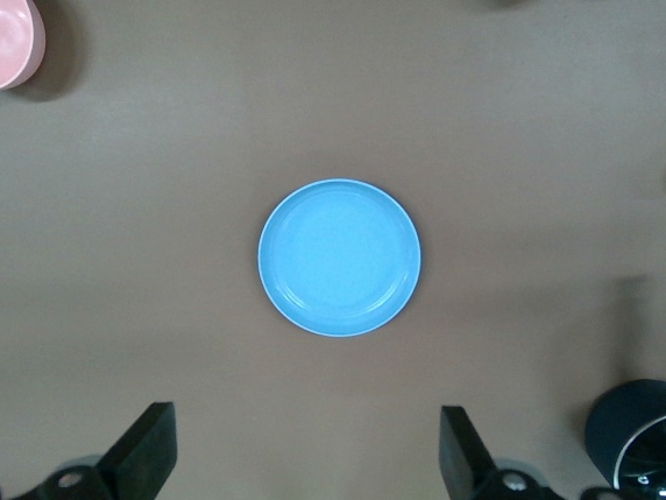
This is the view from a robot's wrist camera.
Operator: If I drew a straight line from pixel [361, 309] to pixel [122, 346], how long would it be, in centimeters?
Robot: 32.7 centimeters.
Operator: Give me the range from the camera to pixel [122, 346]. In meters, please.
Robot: 0.611 meters.
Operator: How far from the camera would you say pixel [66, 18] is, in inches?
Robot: 20.8 inches.
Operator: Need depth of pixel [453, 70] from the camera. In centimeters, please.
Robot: 52.4 centimeters.
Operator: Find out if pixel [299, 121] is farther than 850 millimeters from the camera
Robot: No.
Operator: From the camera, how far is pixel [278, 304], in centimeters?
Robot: 57.4 centimeters.
